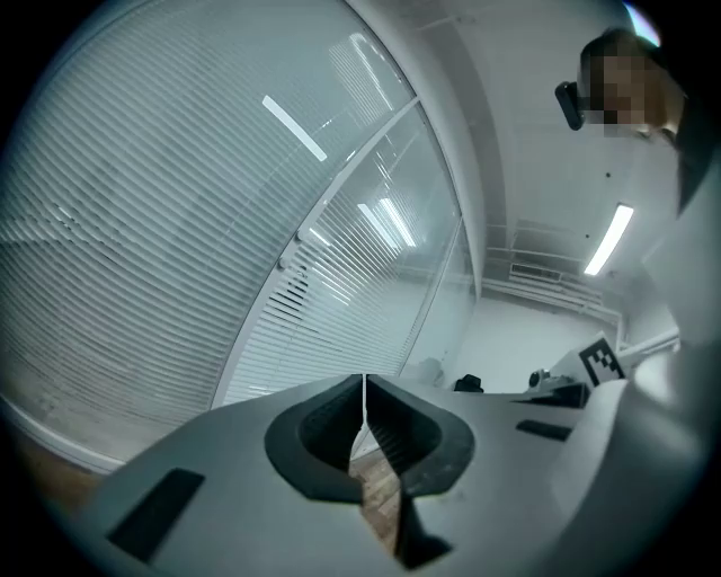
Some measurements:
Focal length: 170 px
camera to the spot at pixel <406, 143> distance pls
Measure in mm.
756 mm

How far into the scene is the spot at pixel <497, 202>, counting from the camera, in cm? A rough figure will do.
200 cm

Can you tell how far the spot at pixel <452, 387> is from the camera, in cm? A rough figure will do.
262 cm

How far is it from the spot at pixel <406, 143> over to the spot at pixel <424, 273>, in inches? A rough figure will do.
32 in

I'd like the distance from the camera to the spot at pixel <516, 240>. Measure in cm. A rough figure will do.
231 cm

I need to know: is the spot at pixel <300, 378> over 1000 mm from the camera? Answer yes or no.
No

